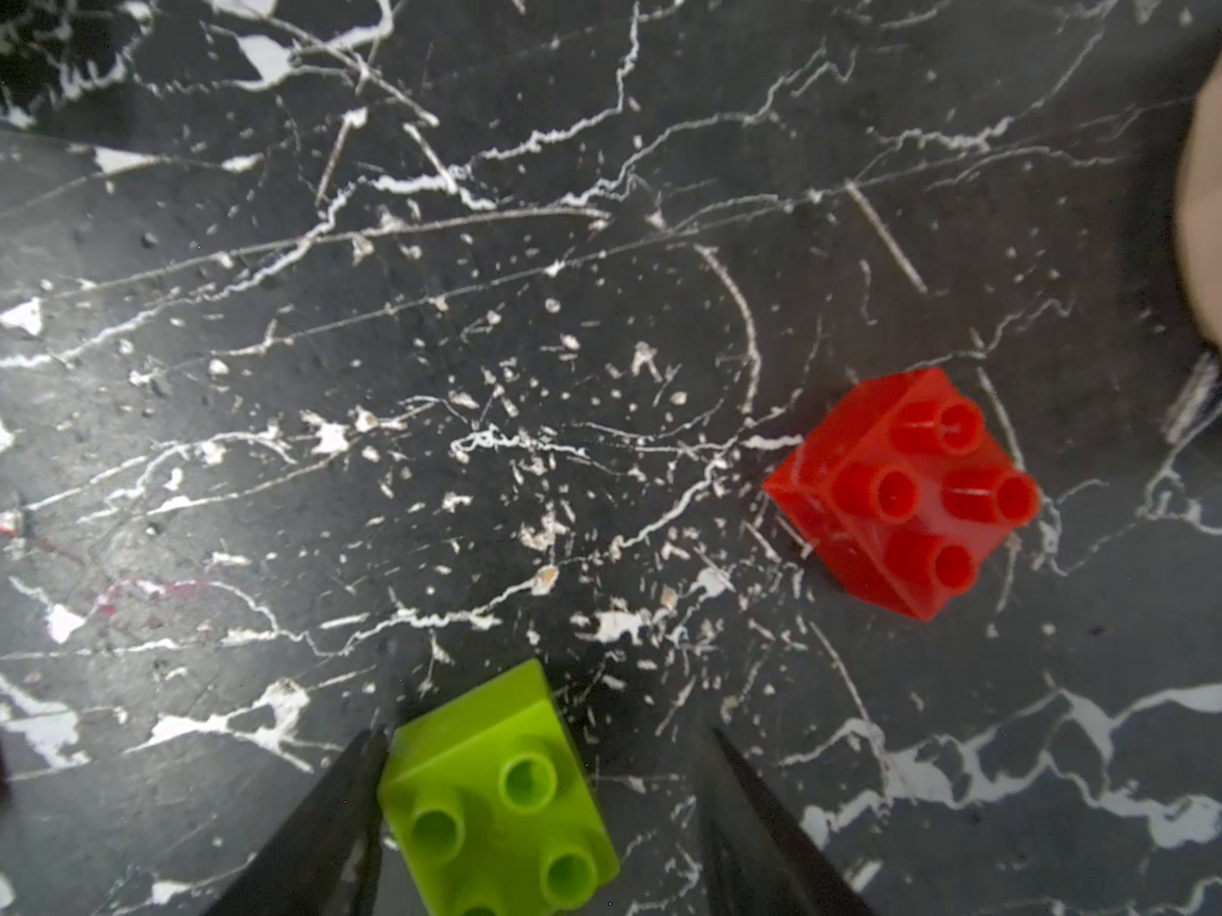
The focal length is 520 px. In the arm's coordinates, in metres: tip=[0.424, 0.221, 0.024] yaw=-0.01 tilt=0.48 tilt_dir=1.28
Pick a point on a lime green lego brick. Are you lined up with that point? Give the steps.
Lime green lego brick: at (489, 806)
Spot straight below the gripper: (545, 758)
Offset right in the picture ≈ -0.010 m
Offset up in the picture ≈ -0.002 m
Picture right, in the arm's axes = (cos(yaw), sin(yaw)) = (cos(-0.01), sin(-0.01)) = (1.000, -0.010)
Picture up, in the arm's axes = (-sin(yaw), cos(yaw)) = (0.010, 1.000)
Move = offset right × picture right + offset up × picture up = -0.010 × (1.000, -0.010) + (-0.002) × (0.010, 1.000) = (-0.010, -0.002) m
Goal = tip + move = (0.424, 0.221) + (-0.010, -0.002) = (0.414, 0.219) m
Distance to move = √((-0.010)² + (-0.002)²) = 0.010 m
Lined up (within 0.02 m)? 0.010 < 0.02, so yes
